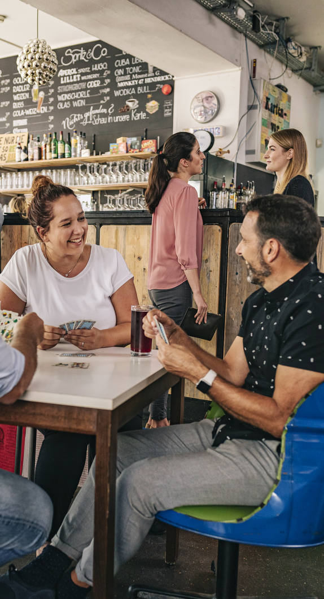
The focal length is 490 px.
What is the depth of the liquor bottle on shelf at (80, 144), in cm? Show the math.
Edges: (80, 131), (79, 157)
True size ~ 33.6 cm
Size in pixels = sqrt((80 - 79)**2 + (157 - 131)**2) = 26 px
Depth = focal length * true size / size in pixels = 490 * 33.6 / 26 = 633.2 cm
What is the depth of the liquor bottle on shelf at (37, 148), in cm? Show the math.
Edges: (37, 136), (37, 160)
True size ~ 32.9 cm
Size in pixels = 160 - 136 = 24 px
Depth = focal length * true size / size in pixels = 490 * 32.9 / 24 = 671.7 cm
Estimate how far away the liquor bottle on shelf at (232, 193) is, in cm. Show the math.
Edges: (232, 178), (231, 208)
True size ~ 30.0 cm
Size in pixels = sqrt((232 - 231)**2 + (208 - 178)**2) = 30 px
Depth = focal length * true size / size in pixels = 490 * 30.0 / 30 = 490.0 cm
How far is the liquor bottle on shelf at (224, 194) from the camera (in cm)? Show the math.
Edges: (224, 175), (224, 208)
True size ~ 33.1 cm
Size in pixels = 208 - 175 = 33 px
Depth = focal length * true size / size in pixels = 490 * 33.1 / 33 = 491.5 cm
